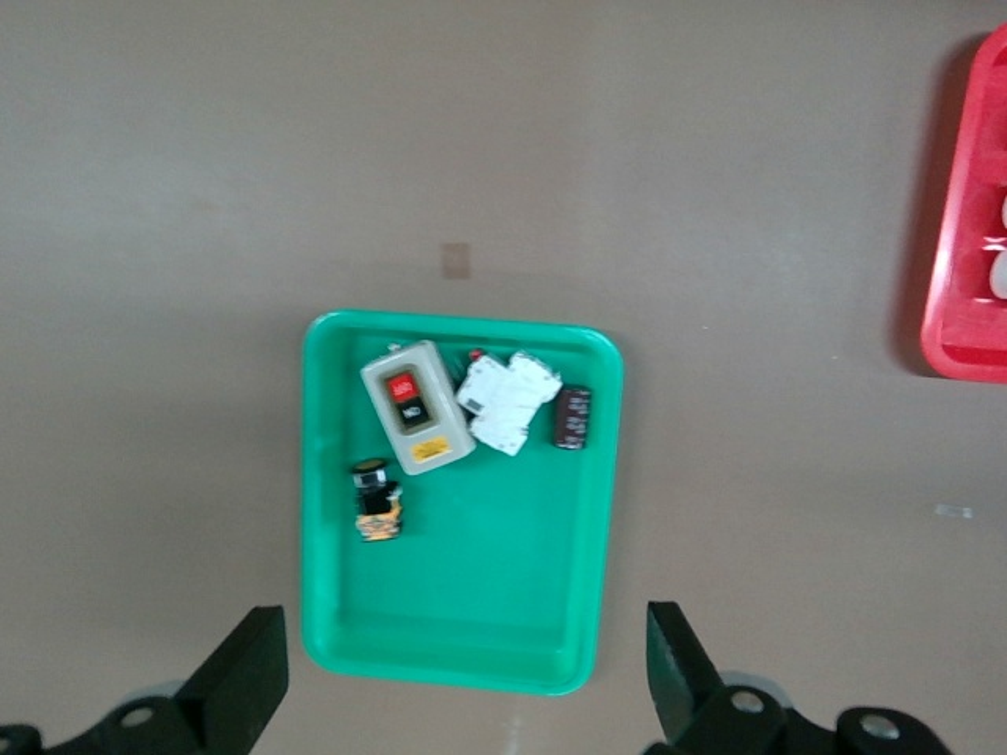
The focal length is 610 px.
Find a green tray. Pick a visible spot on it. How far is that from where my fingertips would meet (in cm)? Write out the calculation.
Where the fingertips would meet: pixel (470, 614), depth ≈ 16.4 cm
Green tray: pixel (483, 598), depth ≈ 56.0 cm
Ahead = object depth − fingertip depth = 56.0 − 16.4 = 39.6 cm
Right of the fingertips ≈ -1.2 cm
Down from the fingertips ≈ 13.5 cm
Straight-line distance = √(ahead² + right² + down²) = √(39.6² + (-1.2)² + 13.5²) = 41.9 cm
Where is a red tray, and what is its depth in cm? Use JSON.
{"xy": [963, 337], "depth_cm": 48.6}
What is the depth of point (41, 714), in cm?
62.1
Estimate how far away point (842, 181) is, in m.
0.476
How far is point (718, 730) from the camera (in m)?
0.096
